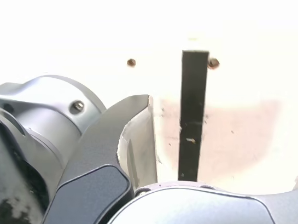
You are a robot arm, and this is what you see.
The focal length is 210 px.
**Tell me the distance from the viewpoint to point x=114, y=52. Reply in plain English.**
The distance between the lens and point x=114, y=52 is 6.8 inches.

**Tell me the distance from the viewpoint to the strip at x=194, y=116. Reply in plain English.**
The distance between the lens and the strip at x=194, y=116 is 7.3 inches.

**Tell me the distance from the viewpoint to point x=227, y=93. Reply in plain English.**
The distance between the lens and point x=227, y=93 is 6.7 inches.

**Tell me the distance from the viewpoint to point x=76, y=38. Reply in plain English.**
The distance between the lens and point x=76, y=38 is 6.8 inches.

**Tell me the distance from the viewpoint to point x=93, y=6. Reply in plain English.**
The distance between the lens and point x=93, y=6 is 6.3 inches.

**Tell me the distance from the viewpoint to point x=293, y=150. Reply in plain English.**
The distance between the lens and point x=293, y=150 is 7.2 inches.

